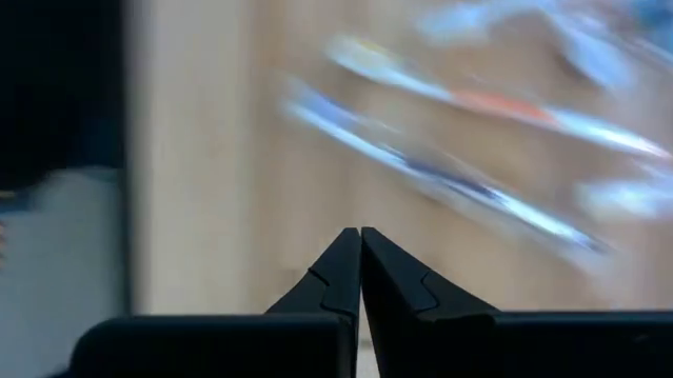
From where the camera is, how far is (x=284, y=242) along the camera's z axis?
0.209 metres

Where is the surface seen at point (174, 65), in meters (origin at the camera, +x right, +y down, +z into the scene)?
(-0.100, -0.076, 0.209)

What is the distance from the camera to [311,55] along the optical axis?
0.650 feet

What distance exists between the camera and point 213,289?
0.217 m

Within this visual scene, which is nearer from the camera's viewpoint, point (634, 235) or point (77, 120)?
point (634, 235)

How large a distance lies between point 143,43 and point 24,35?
0.084 metres

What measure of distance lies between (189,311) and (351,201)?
0.128 m

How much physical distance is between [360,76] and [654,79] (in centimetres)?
15.2

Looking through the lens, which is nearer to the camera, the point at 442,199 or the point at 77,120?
the point at 442,199

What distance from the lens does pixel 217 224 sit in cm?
21.4

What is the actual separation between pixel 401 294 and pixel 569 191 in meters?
0.168

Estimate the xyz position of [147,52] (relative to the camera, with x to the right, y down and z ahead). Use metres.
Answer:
(-0.117, -0.085, 0.210)

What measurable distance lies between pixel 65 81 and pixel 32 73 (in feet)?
0.082

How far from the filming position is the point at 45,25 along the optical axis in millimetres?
217

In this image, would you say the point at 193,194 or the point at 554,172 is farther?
the point at 193,194

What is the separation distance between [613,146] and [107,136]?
297 mm

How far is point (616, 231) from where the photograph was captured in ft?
0.607

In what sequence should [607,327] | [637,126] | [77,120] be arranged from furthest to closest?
[77,120] → [637,126] → [607,327]

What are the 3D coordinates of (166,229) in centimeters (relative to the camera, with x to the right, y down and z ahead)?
(-10.9, 2.6, 21.8)

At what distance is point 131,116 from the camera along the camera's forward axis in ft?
0.705

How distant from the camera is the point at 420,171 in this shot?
196 millimetres

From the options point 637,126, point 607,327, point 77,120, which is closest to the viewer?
point 607,327

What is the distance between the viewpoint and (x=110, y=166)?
21.9 centimetres
